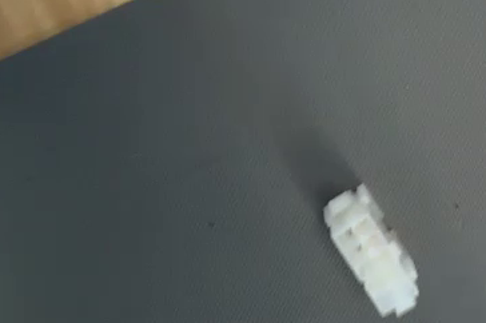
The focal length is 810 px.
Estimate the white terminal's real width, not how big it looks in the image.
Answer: 14 mm
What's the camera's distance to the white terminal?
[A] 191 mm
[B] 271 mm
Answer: [A]
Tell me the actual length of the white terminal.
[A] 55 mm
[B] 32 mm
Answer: [B]
